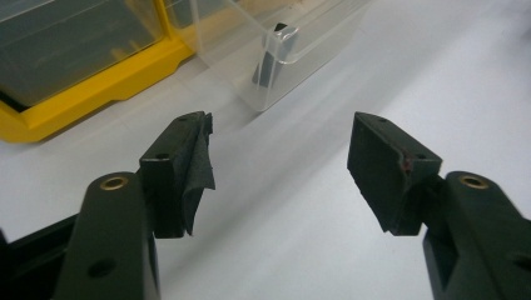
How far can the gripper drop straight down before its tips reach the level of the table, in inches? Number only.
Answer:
4.1
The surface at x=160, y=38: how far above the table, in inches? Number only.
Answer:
1.1
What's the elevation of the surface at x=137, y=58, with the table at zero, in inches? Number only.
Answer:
1.0
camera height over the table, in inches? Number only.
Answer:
7.9
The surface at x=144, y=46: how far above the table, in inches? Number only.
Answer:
1.1
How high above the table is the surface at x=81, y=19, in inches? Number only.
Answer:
2.6
